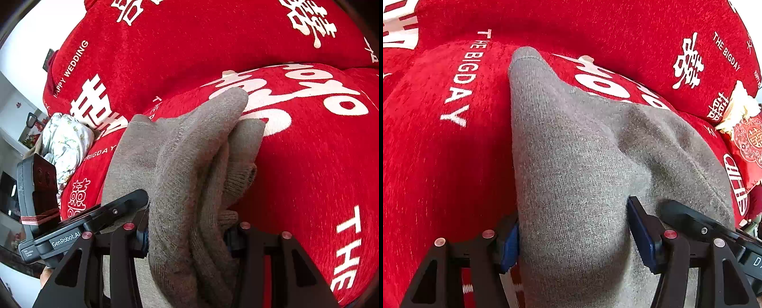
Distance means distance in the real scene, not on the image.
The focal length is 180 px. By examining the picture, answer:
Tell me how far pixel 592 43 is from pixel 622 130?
279 mm

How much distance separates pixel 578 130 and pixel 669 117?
0.434ft

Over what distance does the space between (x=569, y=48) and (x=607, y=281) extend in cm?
41.2

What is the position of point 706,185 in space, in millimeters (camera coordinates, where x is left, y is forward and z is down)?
(-119, 123, 28)

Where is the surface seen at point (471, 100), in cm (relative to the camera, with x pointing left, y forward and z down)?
(12.4, 18.3, -6.4)

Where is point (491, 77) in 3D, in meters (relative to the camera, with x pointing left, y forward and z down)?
(0.120, 0.224, -0.112)

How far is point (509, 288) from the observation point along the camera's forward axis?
10.5 cm

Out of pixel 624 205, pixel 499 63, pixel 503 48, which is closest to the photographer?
pixel 624 205

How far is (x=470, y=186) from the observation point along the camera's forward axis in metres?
0.13

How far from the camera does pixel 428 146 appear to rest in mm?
132

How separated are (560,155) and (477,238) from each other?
62 mm

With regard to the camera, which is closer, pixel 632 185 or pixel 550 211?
pixel 550 211

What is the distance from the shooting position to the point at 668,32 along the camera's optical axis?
0.33 meters

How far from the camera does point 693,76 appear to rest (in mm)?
449

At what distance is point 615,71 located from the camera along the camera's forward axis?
42.5 centimetres

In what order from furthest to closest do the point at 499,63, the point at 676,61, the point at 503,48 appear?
the point at 676,61 > the point at 503,48 > the point at 499,63

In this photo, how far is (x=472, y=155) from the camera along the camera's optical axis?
14.8cm

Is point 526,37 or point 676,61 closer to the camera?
point 526,37

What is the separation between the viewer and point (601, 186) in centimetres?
9.7

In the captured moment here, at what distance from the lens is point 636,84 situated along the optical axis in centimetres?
45.4

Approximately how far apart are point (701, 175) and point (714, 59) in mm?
639

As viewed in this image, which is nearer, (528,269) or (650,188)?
(528,269)

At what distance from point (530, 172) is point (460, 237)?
0.293 ft
